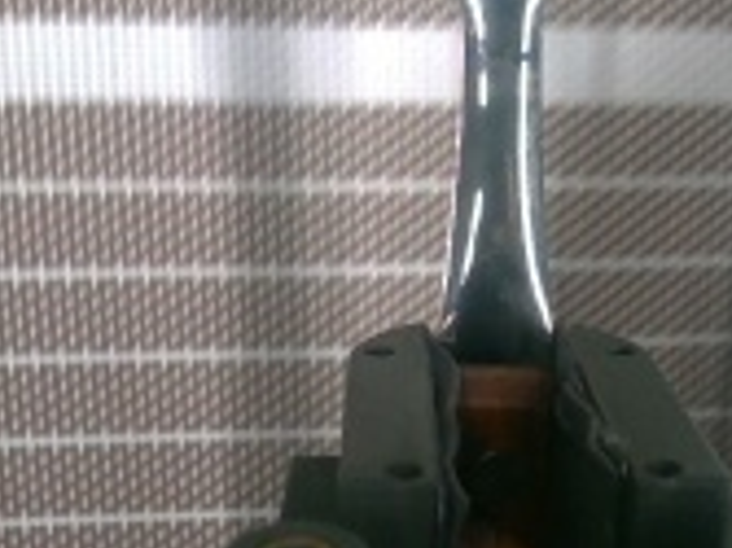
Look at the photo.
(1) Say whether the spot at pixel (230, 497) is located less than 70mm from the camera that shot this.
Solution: nope
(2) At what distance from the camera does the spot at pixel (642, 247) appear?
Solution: 156mm
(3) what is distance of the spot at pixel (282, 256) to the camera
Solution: 151mm
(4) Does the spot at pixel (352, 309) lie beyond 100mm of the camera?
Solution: yep
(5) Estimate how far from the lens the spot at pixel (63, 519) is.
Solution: 154mm
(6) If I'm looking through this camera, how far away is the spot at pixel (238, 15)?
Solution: 146mm
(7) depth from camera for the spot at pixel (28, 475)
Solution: 152mm
